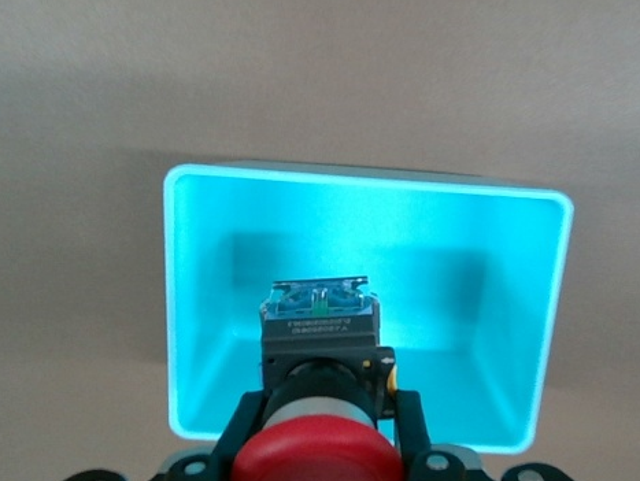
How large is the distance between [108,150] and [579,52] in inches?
8.81

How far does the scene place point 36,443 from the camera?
0.302 meters

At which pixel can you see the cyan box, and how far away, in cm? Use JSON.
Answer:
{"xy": [182, 296], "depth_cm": 20.3}

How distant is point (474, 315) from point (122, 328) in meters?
0.180

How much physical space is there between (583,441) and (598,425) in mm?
13

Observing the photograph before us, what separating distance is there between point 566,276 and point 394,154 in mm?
109

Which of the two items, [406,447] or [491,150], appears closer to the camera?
[406,447]

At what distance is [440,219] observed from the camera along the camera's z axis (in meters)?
0.256

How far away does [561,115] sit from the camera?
9.45 inches

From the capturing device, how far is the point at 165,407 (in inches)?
11.49

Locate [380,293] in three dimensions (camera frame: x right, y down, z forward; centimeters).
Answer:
(3.1, 2.7, 26.8)

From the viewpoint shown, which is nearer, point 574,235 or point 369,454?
point 369,454

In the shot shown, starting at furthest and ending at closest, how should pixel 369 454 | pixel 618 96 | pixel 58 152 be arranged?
pixel 58 152 > pixel 618 96 > pixel 369 454

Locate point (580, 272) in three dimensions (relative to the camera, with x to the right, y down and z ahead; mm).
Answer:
(132, 16, 260)

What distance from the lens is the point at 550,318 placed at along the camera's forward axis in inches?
7.63

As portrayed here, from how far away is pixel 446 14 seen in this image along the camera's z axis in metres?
0.231

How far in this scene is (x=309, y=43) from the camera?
23.8 centimetres

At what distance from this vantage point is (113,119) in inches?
9.93
